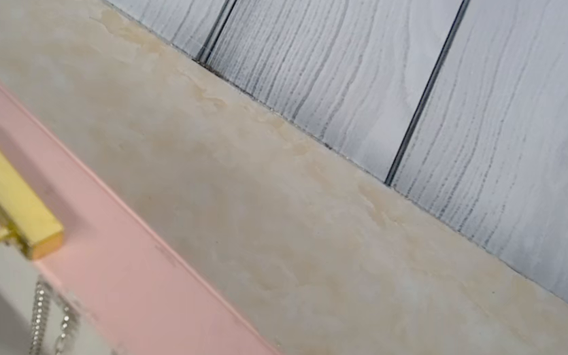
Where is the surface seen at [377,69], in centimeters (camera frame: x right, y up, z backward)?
(7.2, 8.0, -42.2)

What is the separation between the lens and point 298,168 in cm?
44.8

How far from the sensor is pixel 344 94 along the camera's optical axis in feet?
1.445

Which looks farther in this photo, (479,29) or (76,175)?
(479,29)

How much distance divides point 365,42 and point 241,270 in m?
0.202

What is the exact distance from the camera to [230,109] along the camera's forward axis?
1.498 feet

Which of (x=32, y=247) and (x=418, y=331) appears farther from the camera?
(x=418, y=331)

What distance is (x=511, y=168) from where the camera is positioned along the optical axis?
42.6cm

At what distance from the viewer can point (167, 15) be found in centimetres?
46.1

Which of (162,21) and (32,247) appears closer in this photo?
(32,247)

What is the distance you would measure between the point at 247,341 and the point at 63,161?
0.056 m

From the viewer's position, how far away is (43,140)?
0.098 metres

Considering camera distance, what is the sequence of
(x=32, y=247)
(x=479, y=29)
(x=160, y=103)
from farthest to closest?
(x=160, y=103) > (x=479, y=29) > (x=32, y=247)

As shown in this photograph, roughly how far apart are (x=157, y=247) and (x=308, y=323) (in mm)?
289

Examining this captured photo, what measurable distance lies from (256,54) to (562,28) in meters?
0.226

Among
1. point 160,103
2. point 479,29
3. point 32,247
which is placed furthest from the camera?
point 160,103

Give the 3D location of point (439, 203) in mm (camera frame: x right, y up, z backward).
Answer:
(137, -26, -459)

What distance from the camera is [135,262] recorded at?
92mm

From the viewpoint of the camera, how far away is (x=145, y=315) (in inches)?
3.41

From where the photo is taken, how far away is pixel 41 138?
0.099 meters

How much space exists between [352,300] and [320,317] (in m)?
0.035

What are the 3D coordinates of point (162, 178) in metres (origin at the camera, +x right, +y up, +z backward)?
(-0.106, -0.002, -0.385)

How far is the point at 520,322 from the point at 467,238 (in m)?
0.082
